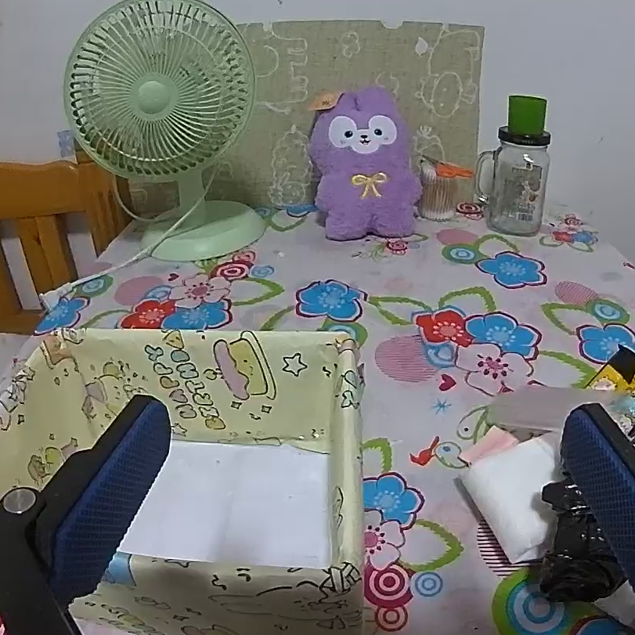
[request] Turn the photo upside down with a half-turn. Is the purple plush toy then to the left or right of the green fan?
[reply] left
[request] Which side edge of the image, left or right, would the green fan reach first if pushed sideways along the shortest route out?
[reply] left
